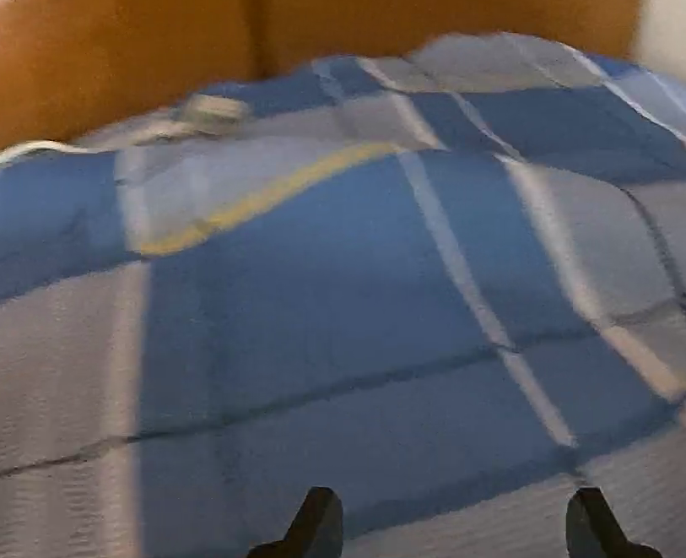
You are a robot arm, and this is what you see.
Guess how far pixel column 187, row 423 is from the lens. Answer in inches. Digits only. 6.0
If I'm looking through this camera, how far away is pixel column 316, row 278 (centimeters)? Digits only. 19.9
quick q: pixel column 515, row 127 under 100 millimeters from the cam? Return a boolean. false
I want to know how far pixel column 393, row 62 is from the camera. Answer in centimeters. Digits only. 40.5
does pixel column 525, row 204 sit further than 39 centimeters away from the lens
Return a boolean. false
